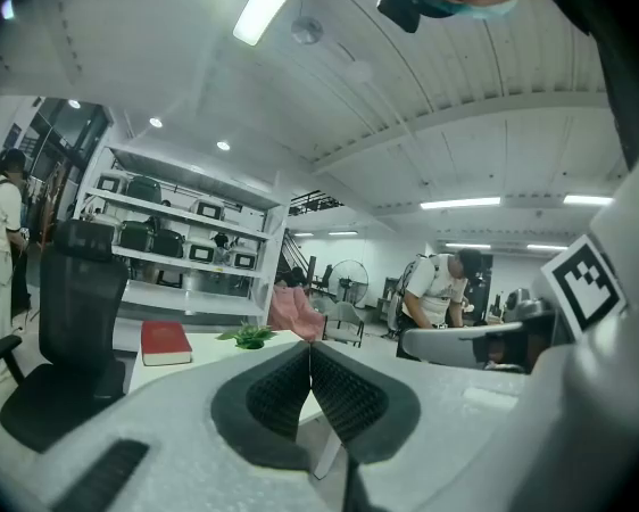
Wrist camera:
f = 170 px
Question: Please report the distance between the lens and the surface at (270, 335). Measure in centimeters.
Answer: 62 cm

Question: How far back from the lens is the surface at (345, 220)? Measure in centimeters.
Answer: 509 cm

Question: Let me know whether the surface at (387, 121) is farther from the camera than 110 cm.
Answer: Yes

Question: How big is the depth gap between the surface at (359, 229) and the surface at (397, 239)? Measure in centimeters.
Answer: 91 cm

